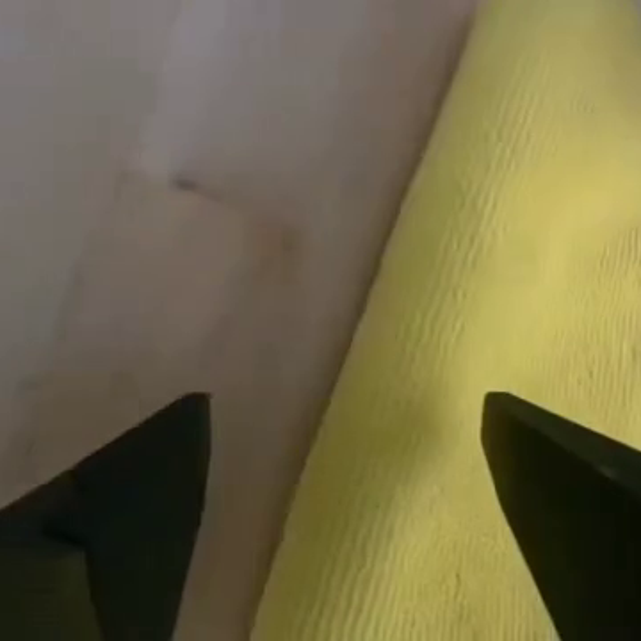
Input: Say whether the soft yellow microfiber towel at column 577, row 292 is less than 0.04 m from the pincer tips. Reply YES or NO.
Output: NO
